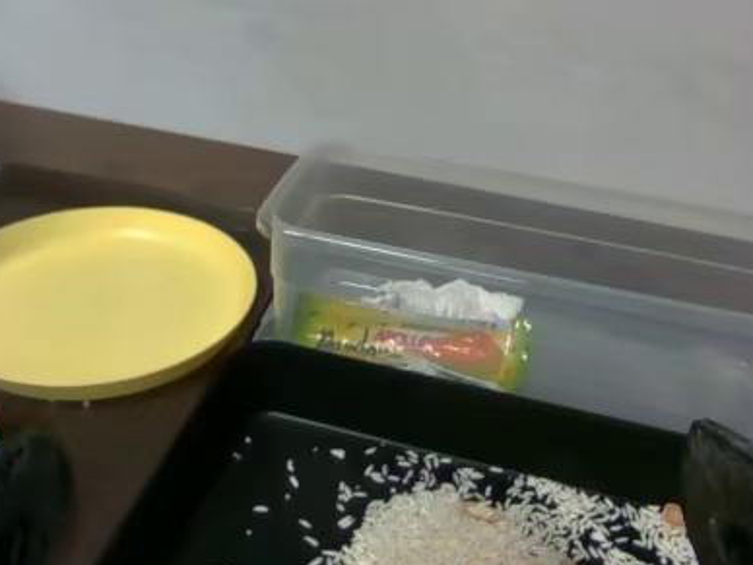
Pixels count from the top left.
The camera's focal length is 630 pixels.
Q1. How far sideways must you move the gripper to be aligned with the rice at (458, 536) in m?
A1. right 0.044

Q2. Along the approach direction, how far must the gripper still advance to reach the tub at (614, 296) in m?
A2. 0.186

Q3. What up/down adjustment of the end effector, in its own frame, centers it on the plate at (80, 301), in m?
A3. down 0.117

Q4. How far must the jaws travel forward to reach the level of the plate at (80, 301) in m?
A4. 0.265

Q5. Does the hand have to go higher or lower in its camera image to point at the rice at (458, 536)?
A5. down

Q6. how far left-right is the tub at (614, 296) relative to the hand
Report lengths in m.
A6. right 0.119

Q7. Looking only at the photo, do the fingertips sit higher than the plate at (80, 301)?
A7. no

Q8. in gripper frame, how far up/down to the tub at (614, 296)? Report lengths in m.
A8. down 0.069

